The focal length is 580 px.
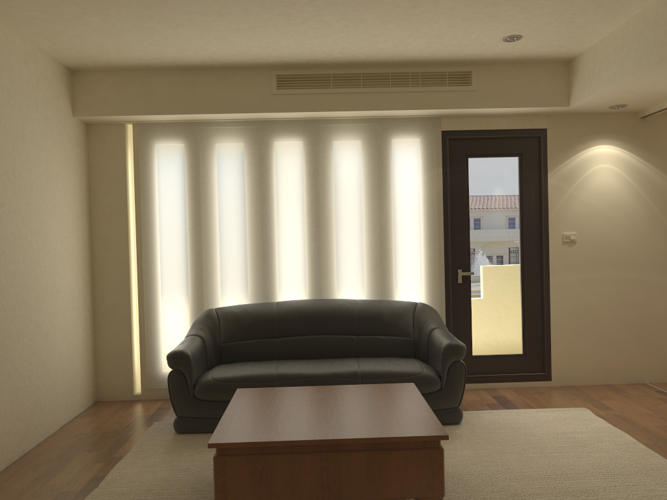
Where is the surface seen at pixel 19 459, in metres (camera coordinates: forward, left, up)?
(3.98, 2.17, -1.45)

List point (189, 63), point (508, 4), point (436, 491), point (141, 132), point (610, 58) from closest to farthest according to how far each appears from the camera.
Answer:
point (436, 491), point (508, 4), point (610, 58), point (189, 63), point (141, 132)

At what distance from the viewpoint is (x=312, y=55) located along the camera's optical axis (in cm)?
481

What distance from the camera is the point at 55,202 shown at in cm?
468

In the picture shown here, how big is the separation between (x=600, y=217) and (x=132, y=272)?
450 centimetres

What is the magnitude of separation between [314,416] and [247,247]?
2.51m

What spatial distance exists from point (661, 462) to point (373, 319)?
234 cm

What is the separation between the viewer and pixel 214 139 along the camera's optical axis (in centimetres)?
539

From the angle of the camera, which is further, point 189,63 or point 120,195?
point 120,195

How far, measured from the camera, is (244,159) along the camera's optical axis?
540 cm

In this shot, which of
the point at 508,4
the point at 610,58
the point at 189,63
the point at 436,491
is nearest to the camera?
the point at 436,491

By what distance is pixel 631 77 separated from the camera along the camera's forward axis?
426 centimetres

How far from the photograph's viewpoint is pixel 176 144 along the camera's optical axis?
212 inches

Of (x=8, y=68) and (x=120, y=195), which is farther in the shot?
(x=120, y=195)

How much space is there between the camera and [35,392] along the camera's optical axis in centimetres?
428

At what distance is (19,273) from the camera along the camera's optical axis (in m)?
4.10

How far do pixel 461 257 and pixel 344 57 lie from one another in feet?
7.01

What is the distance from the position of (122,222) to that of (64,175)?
0.72 m

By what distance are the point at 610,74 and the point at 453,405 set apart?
2.83m

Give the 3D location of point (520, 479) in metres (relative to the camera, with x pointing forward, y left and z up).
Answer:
(3.45, -1.11, -1.37)

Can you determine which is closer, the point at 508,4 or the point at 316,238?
the point at 508,4

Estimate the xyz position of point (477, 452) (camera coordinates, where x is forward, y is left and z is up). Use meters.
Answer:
(3.90, -0.97, -1.37)

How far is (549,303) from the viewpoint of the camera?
553 centimetres
